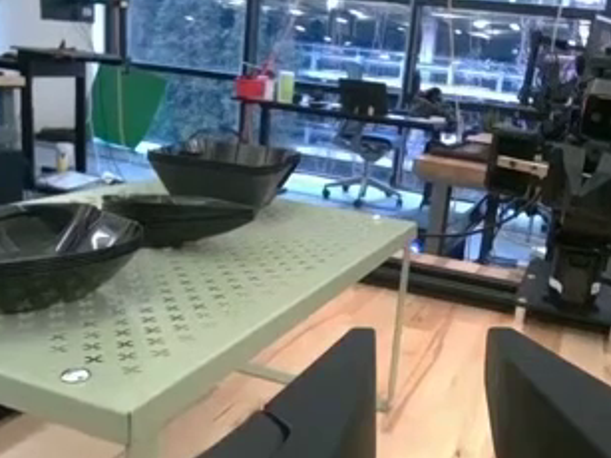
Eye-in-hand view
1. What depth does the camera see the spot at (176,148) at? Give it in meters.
Approx. 0.481 m.
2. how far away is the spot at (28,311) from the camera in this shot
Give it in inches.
Approx. 10.7 in.
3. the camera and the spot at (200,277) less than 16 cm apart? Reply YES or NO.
NO.
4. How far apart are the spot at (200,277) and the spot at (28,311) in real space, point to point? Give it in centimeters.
Approx. 8.2 cm.
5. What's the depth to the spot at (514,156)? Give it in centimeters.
Approx. 59.6 cm.
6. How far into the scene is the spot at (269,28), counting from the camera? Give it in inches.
Approx. 175.4 in.
